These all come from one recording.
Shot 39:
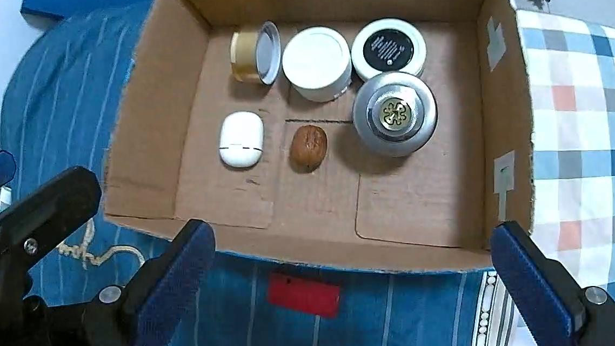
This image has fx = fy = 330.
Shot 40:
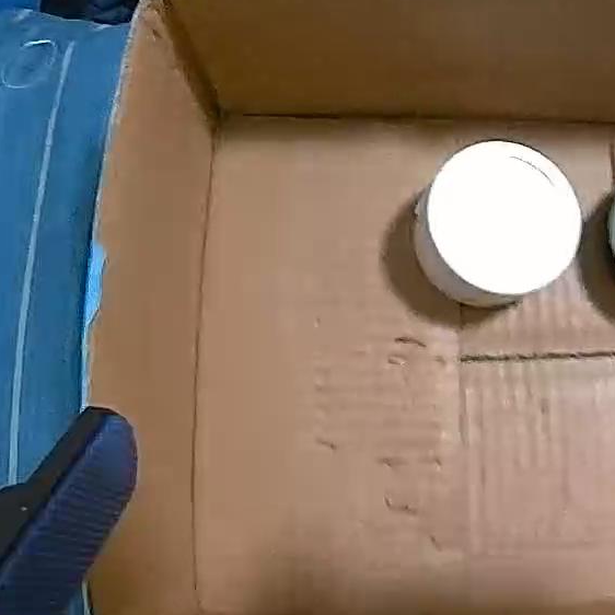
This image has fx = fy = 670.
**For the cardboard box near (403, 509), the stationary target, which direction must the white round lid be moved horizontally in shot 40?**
left

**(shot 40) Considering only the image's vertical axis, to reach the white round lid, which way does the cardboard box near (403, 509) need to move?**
up

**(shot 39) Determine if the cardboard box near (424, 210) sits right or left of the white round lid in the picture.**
right

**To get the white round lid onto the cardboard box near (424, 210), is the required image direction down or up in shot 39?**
down

